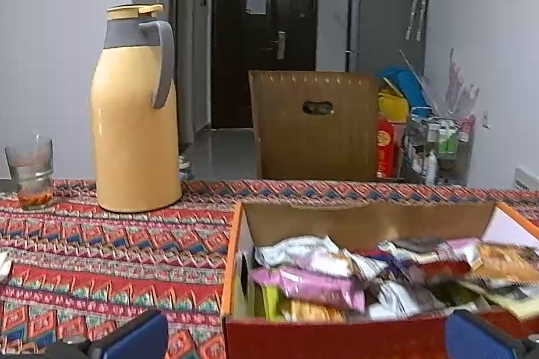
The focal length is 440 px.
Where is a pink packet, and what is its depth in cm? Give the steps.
Location: (296, 284)
Endpoints: (250, 275), (364, 297)
Size in the image = √((364 - 250)² + (297 - 275)²) = 116 px
Actual size ≈ 9.5 cm
Distance = focal length · actual size / size in the image = 440 · 9.5 / 116 = 36.0 cm
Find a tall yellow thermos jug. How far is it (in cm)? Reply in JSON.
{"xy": [134, 123], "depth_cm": 57.8}
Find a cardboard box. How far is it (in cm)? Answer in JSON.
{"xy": [267, 355], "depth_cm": 29.0}
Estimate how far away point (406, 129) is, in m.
2.310
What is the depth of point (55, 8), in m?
2.330
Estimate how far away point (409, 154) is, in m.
2.210
